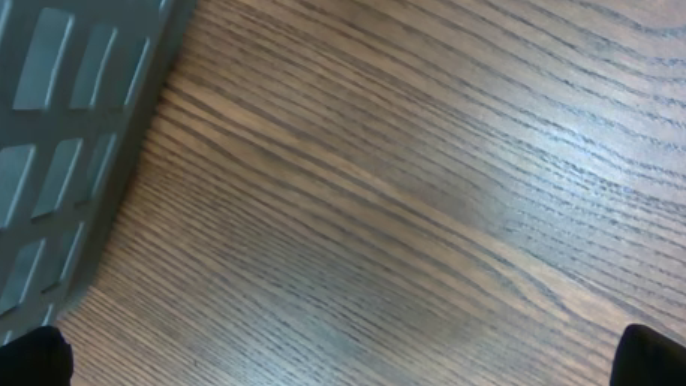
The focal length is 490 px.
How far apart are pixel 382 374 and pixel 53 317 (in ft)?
0.465

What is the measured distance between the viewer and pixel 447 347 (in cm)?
21.3

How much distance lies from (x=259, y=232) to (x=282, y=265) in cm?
1.8

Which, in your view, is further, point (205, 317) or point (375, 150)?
point (205, 317)

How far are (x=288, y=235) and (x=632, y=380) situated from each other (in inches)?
6.43

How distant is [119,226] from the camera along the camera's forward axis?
230 millimetres

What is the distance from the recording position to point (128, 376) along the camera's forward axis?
0.239 meters

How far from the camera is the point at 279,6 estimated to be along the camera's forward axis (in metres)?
0.206

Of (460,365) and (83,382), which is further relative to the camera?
(83,382)

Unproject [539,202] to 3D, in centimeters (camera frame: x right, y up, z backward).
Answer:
(8.0, -0.4, -20.0)

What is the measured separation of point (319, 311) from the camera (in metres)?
0.220

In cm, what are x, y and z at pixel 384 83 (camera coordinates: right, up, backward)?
(1.7, 4.6, -20.4)

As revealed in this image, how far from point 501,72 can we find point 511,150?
0.032 metres

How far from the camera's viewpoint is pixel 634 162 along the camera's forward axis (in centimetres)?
19.3

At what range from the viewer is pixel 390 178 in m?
0.208

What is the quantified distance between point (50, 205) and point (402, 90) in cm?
13.7

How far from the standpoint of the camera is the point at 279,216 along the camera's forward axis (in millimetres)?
217

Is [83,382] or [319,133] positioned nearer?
[319,133]

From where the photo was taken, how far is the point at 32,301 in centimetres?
17.0

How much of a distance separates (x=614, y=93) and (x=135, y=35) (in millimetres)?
179

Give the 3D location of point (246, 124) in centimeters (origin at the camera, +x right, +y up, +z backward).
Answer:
(-4.3, 3.0, -21.5)
